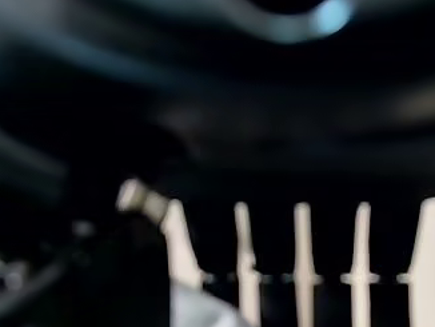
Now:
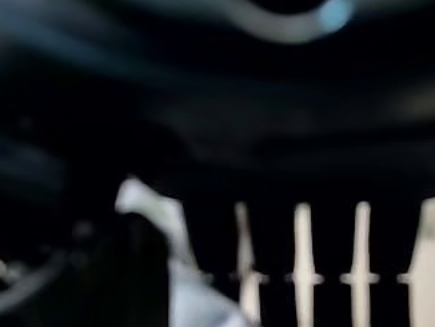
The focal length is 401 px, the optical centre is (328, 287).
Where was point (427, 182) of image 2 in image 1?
on the gripper
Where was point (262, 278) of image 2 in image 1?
on the gripper
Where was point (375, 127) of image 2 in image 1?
on the gripper
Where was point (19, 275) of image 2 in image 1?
on the gripper
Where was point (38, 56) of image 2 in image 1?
on the gripper
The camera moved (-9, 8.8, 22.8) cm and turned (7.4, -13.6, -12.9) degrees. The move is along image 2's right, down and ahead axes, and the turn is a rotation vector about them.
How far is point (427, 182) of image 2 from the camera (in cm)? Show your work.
In image 1: it moves with the camera, so can't triangulate
Depth ≈ 7.8 cm
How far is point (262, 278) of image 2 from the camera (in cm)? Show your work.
In image 1: it moves with the camera, so can't triangulate
Depth ≈ 12.3 cm
